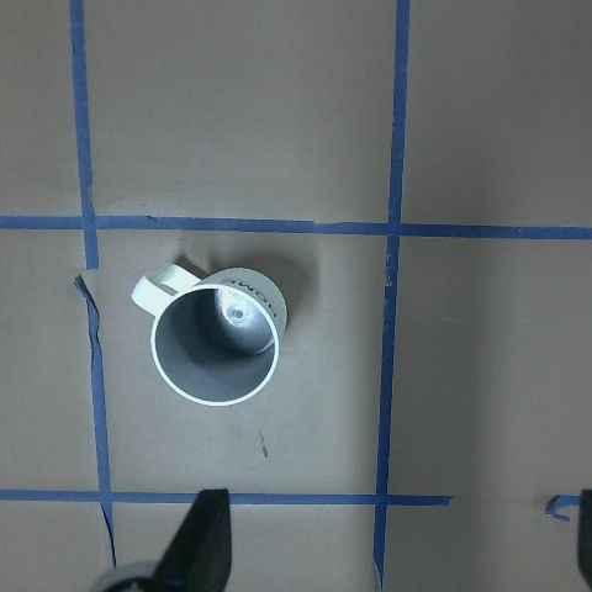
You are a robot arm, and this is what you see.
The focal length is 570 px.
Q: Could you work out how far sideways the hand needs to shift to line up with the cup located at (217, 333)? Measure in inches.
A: left: 5.0
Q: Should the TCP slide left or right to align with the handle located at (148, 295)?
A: left
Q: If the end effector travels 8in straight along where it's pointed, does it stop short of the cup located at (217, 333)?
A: Yes.
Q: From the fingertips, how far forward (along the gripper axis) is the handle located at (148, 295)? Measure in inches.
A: 8.8
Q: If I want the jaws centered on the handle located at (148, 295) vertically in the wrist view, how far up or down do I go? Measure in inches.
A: up: 1.4
